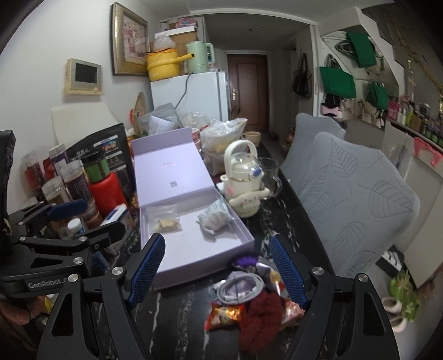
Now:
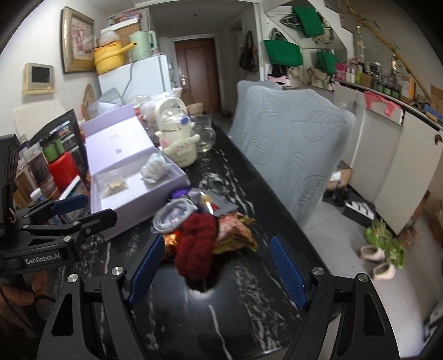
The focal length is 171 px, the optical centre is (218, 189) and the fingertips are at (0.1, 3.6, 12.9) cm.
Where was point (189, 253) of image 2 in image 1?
[257, 337]
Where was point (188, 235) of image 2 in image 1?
[256, 317]
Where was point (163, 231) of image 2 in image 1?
[227, 302]
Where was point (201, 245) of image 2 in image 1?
[269, 331]
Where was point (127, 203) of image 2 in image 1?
[189, 264]
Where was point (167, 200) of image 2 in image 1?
[231, 264]
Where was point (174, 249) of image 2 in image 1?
[237, 325]
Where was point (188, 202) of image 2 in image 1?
[258, 279]
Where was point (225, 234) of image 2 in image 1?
[290, 319]
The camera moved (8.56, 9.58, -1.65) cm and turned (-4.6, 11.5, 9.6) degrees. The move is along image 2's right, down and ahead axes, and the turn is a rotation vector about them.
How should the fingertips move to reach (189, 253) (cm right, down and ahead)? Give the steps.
Same point in image 1: (257, 337)
Lens distortion: too large to triangulate
Depth by eye ≈ 20.0 cm
Right of the camera ≈ -3.5 cm
Down from the camera ≈ 8.0 cm
Offset = (right, down, depth) − fingertips = (-3.5, 8.0, 20.0) − (0.1, 3.6, 12.9) = (-3.6, 4.4, 7.1) cm
Between the fingers? no
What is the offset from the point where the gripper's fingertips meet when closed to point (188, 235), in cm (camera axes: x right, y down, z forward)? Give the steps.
Same point in image 1: (256, 317)
Lens distortion: too large to triangulate
Depth by eye ≈ 22.6 cm
Right of the camera ≈ -4.0 cm
Down from the camera ≈ 6.4 cm
Offset = (right, down, depth) − fingertips = (-4.0, 6.4, 22.6) − (0.1, 3.6, 12.9) = (-4.1, 2.8, 9.7) cm
Between the fingers? no
